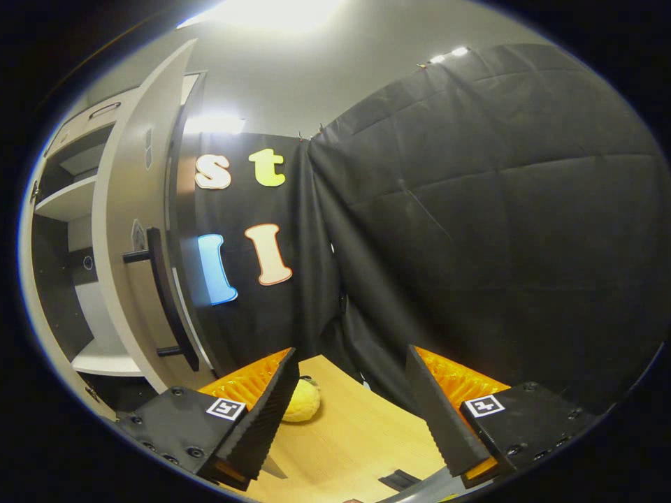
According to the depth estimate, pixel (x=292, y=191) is 119.6 centimetres from the camera.
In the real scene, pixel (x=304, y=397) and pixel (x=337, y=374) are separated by 27.4 centimetres, point to point.
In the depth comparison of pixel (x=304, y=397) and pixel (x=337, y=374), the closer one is pixel (x=304, y=397).
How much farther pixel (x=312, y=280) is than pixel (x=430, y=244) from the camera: 42.1 centimetres.
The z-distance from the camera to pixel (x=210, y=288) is 72.9 centimetres.
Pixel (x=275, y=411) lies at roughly 8.2 centimetres from the camera.
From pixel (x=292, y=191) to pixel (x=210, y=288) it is 75.3 centimetres.
